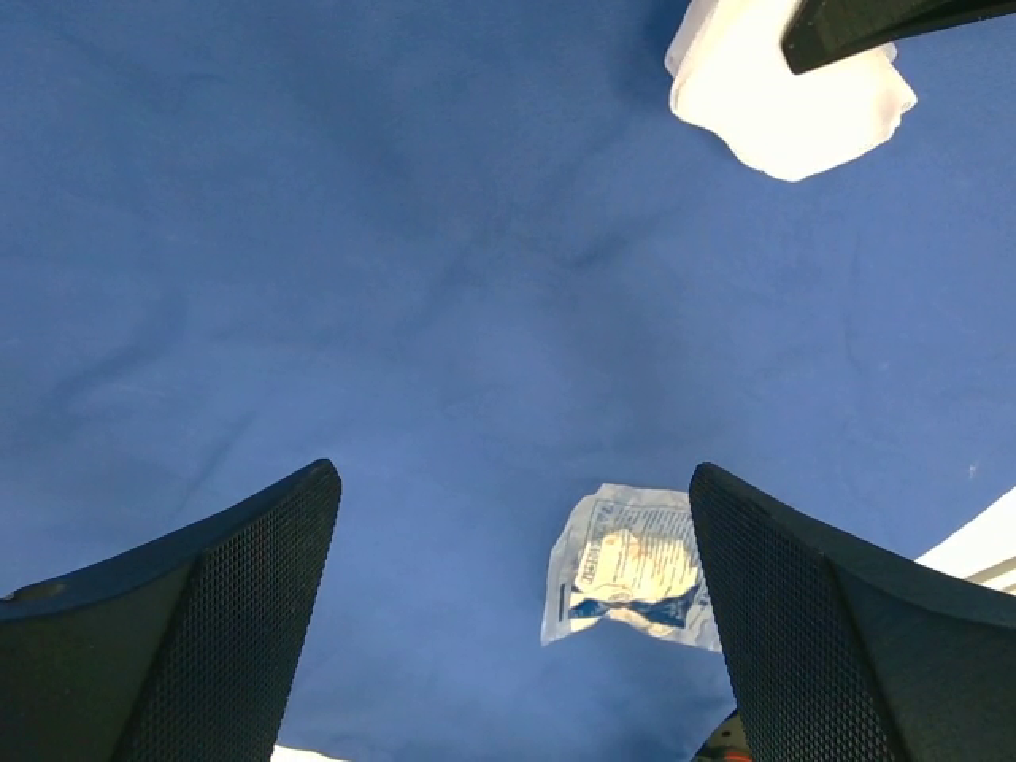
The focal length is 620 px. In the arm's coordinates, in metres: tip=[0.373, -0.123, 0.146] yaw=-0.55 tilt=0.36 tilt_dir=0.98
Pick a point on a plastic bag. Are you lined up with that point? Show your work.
Plastic bag: at (626, 564)
Where the gripper would land: (511, 288)
Error right in the image ≈ 0.062 m
Error up in the image ≈ -0.152 m
Image right, in the arm's axes = (cos(yaw), sin(yaw)) = (cos(-0.55), sin(-0.55)) = (0.853, -0.523)
Image up, in the arm's axes = (-sin(yaw), cos(yaw)) = (0.523, 0.853)
Move = error right × image right + error up × image up = 0.062 × (0.853, -0.523) + (-0.152) × (0.523, 0.853) = (-0.027, -0.162) m
New position = tip + move = (0.373, -0.123) + (-0.027, -0.162) = (0.346, -0.285) m
Length of the move = √((-0.027)² + (-0.162)²) = 0.164 m
Lined up (within 0.02 m)? 0.164 ≥ 0.02, so no
